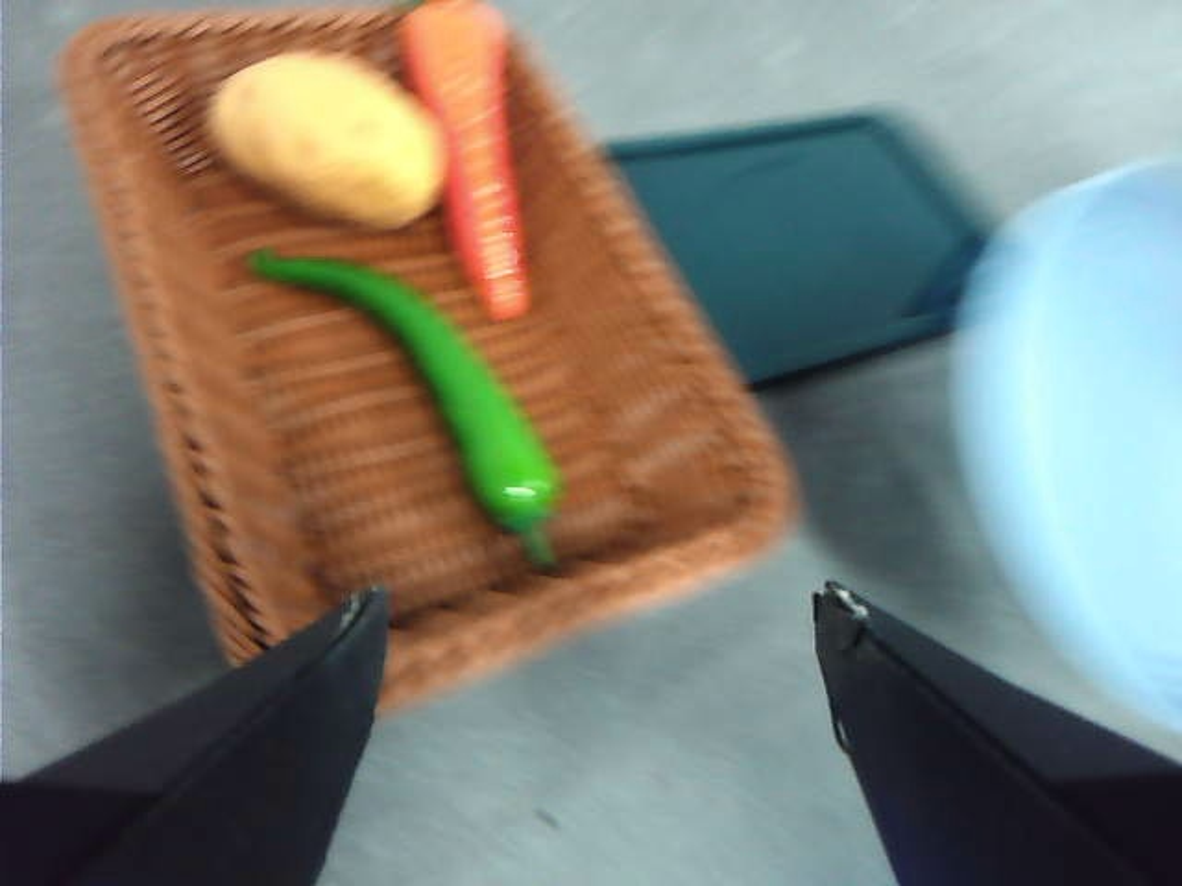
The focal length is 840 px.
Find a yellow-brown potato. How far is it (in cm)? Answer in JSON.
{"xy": [314, 124], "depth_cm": 34.5}
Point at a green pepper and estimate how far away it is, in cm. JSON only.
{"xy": [514, 480], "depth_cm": 30.7}
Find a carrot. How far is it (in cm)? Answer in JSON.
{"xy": [453, 41], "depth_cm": 37.8}
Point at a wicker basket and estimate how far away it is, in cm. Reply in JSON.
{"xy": [314, 466], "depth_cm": 32.4}
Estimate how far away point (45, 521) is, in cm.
30.1
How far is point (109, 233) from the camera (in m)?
0.299
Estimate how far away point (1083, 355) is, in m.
0.309
